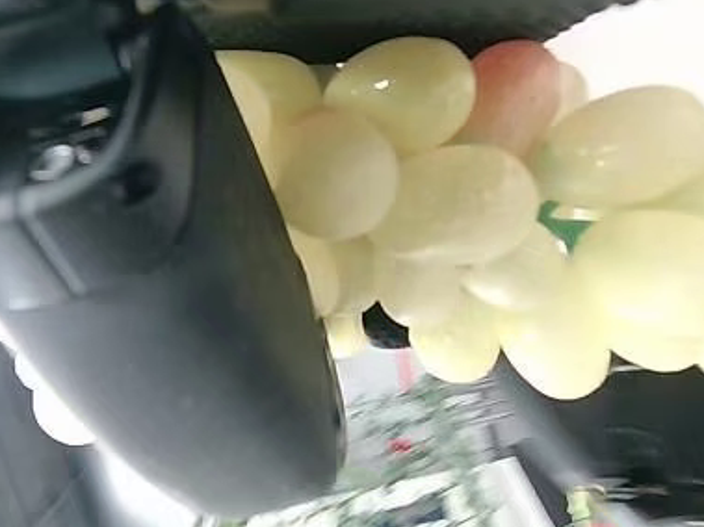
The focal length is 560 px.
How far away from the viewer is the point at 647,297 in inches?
4.43

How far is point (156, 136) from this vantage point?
0.054 m

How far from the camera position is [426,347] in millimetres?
120

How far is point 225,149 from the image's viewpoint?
6.3 cm

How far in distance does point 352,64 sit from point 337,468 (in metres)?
0.072

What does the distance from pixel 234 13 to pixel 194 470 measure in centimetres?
6.5

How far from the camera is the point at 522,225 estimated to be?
0.104 meters

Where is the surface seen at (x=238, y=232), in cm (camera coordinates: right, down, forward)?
(-1.4, -0.4, 6.6)

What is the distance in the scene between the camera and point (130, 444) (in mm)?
76

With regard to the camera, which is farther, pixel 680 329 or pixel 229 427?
pixel 680 329

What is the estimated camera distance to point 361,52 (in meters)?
0.092

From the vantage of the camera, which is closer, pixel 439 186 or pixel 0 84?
pixel 0 84

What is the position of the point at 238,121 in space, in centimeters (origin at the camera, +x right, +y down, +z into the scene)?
(-1.4, -1.8, 6.7)

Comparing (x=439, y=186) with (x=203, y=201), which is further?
(x=439, y=186)

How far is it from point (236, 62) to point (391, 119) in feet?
0.090

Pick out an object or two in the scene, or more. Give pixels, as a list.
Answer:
- grapes (511,236)

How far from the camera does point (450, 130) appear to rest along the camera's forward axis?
0.097m

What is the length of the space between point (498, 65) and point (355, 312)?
0.176ft
